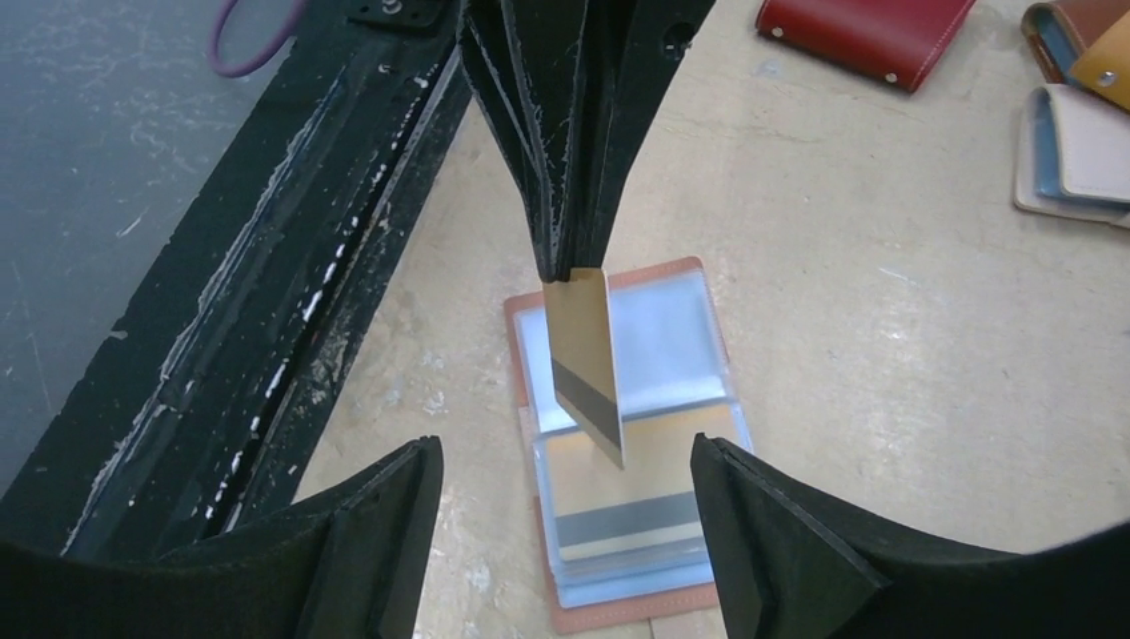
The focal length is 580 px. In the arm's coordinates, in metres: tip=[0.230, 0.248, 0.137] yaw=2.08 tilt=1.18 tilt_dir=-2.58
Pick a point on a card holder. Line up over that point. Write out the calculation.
Card holder: pixel (1073, 152)
Going straight down, the gripper lands at: (597, 521)
Offset right in the image: about 0.239 m
Offset up in the image: about 0.163 m
Image right, in the arm's axes = (cos(yaw), sin(yaw)) = (cos(2.08), sin(2.08)) = (-0.487, 0.873)
Image up, in the arm's axes = (-sin(yaw), cos(yaw)) = (-0.873, -0.487)
Move = offset right * image right + offset up * image up = 0.239 * (-0.487, 0.873) + 0.163 * (-0.873, -0.487) = (-0.259, 0.129) m
Goal = tip + move = (0.230, 0.248) + (-0.259, 0.129) = (-0.029, 0.377) m
Distance to move = sqrt((-0.259)^2 + 0.129^2) = 0.289 m
Lined up before moving (within 0.02 m)? 0.289 >= 0.02, so no
